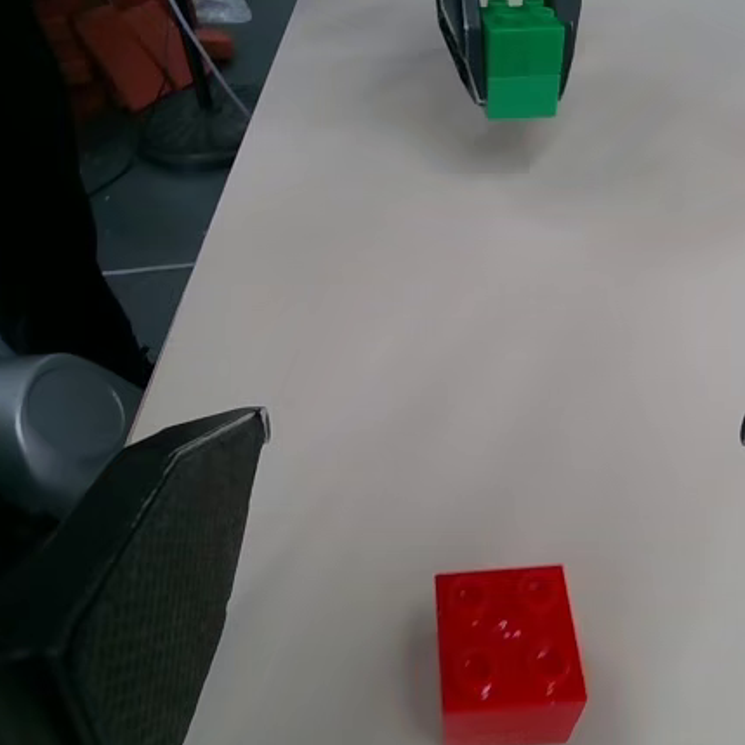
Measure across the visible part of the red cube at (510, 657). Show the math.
Actual size ≈ 3.0 cm
Opposite edges: (439, 663), (579, 653)
Apparent size = √((579 - 439)² + (663 - 653)²) = 140 px
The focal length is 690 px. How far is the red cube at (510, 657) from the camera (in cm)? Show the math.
Distance = focal length · actual size / apparent size = 690 · 3.0 / 140 = 14.8 cm
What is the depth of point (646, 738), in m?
0.16
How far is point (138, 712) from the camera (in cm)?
6.1
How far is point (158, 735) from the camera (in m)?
0.07
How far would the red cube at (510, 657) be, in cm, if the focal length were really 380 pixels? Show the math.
Distance = focal length · actual size / apparent size = 380 · 3.0 / 140 = 8.1 cm
